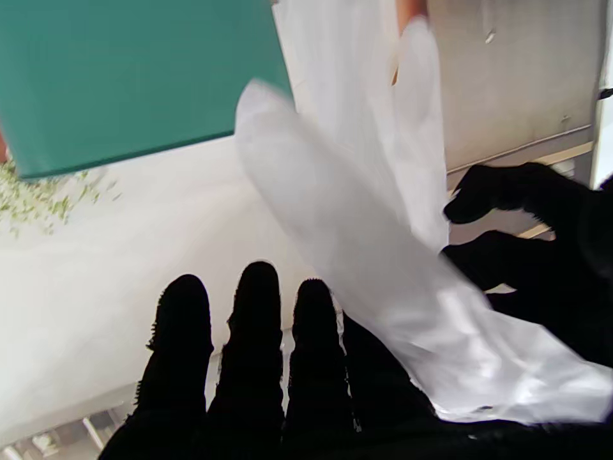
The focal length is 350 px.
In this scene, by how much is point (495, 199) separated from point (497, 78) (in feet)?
2.528

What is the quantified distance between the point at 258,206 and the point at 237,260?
0.408 feet

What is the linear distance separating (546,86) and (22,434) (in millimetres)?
1366

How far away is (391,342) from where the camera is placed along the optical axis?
10.0cm

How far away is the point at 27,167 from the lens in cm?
26.8

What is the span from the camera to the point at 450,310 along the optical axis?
0.100 meters

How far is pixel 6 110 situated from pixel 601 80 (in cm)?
120.9

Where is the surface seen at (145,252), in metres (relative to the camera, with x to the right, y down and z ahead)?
(-0.299, 0.042, 0.668)

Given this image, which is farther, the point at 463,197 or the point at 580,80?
the point at 580,80

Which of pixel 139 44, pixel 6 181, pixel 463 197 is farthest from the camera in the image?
pixel 6 181

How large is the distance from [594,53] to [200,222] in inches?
40.97

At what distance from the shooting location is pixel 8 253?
23.04 inches

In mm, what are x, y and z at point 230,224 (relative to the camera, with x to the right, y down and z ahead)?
(-150, -11, 708)

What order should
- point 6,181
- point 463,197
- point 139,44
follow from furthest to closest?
point 6,181
point 139,44
point 463,197

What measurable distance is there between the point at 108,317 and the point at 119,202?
23.1 centimetres

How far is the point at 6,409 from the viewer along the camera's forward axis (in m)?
0.669

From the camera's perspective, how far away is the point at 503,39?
0.735 metres

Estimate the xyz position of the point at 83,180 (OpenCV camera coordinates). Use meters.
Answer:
(-0.366, -0.082, 0.589)

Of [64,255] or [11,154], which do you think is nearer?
[11,154]

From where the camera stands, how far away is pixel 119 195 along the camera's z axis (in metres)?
0.616

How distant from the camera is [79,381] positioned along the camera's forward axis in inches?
27.84

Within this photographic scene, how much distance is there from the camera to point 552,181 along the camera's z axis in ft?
0.483

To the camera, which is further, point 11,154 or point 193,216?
point 193,216
